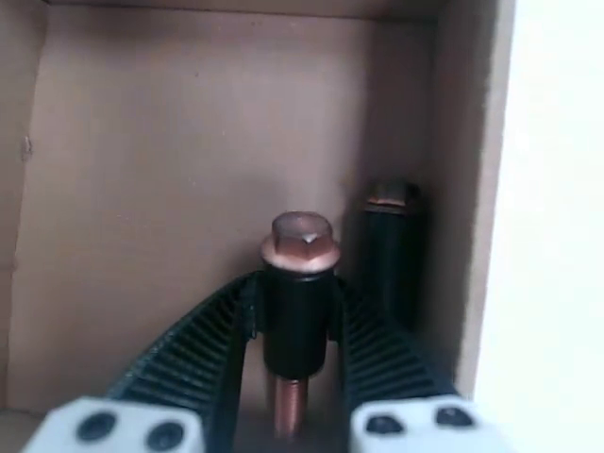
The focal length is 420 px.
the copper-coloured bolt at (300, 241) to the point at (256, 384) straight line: 6 centimeters
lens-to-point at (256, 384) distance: 15 centimeters
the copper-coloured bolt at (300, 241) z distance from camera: 11 centimeters
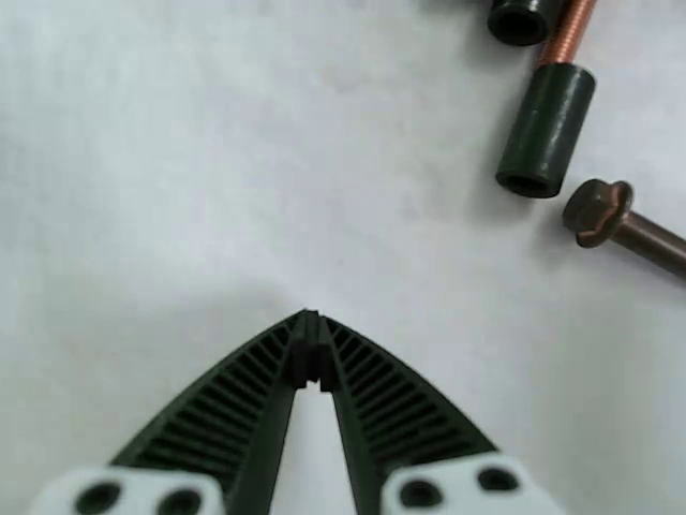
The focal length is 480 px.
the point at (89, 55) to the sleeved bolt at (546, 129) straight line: 14 centimeters
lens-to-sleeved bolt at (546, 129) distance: 13 centimeters
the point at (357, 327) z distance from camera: 14 centimeters
